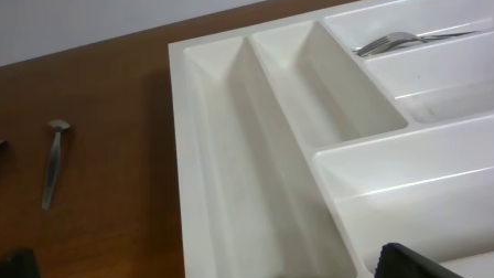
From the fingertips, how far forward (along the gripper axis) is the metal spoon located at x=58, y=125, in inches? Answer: 12.5 in.
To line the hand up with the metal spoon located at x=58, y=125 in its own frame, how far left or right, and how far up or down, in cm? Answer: Left by 18.2 cm, down by 10.2 cm.
